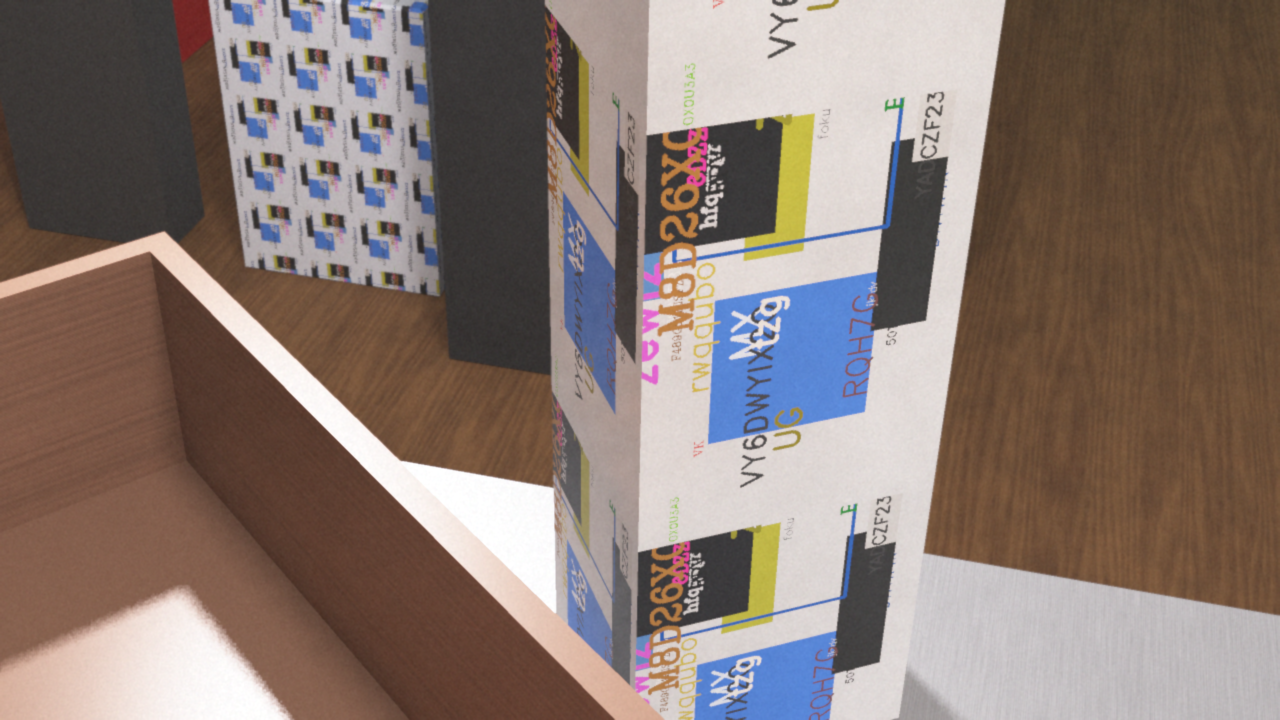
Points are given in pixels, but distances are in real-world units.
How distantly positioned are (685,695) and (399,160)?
1872 millimetres

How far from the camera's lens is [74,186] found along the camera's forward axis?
2.37 meters

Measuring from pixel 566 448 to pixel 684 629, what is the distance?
0.06m

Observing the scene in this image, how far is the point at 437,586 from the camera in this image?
36.4 centimetres

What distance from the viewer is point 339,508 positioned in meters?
0.40

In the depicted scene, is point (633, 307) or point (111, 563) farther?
point (111, 563)

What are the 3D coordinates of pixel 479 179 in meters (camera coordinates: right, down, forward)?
(-0.194, -0.218, 2.013)

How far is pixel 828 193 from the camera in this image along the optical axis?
31.9cm

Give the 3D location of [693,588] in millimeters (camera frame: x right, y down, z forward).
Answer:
(12, 50, 365)

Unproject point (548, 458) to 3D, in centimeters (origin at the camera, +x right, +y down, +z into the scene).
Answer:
(-11.1, 11.9, 201.2)

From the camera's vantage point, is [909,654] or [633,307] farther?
[909,654]

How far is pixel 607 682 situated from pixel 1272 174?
2.56 m

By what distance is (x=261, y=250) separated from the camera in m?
2.34

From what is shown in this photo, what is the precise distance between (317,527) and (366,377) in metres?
1.75

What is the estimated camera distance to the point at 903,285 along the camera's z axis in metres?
0.34

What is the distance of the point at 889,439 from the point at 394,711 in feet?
0.47

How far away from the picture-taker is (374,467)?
0.38 meters

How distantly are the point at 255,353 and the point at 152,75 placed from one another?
1.97 meters

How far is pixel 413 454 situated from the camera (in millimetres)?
2014

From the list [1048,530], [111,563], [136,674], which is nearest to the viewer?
[136,674]

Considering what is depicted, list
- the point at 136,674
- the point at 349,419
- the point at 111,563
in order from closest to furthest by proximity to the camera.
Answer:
1. the point at 349,419
2. the point at 136,674
3. the point at 111,563

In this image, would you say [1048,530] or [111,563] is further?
[1048,530]

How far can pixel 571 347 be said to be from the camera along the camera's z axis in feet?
1.23
